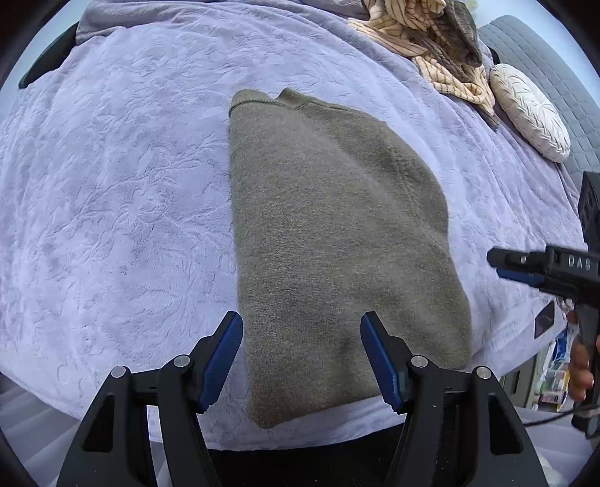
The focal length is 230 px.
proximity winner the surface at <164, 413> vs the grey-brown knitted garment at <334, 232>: the surface at <164, 413>
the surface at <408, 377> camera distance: 67 millimetres
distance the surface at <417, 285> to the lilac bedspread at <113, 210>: 273 millimetres
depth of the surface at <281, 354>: 130 millimetres
